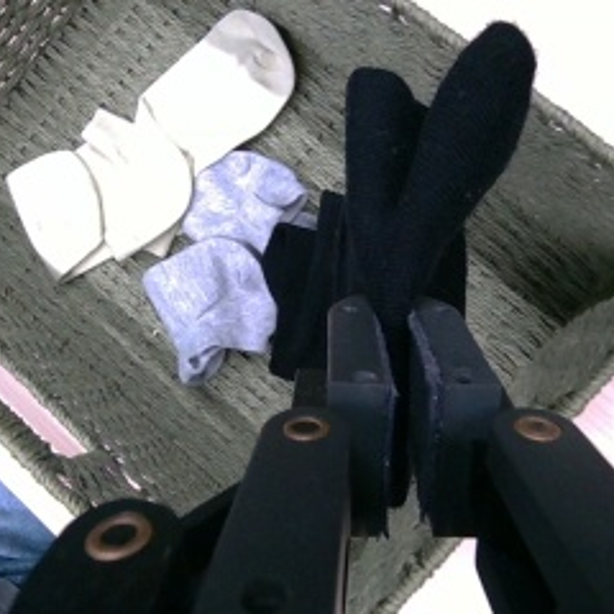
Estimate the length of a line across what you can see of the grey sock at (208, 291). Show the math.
Physical size ≈ 6.4 cm
Endpoints: (191, 247), (231, 350)
Size in the image = √((231 - 191)² + (350 - 247)²) = 110 px
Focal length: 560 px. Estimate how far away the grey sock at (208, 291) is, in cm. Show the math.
Distance from the camera = focal length × physical size / size in the image = 560 × 6.4 / 110 = 32.6 cm
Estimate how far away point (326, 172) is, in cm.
34.4
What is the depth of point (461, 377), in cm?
8.1
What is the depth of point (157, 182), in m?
0.342
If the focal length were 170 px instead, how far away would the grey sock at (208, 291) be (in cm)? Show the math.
Distance from the camera = focal length × physical size / size in the image = 170 × 6.4 / 110 = 9.9 cm
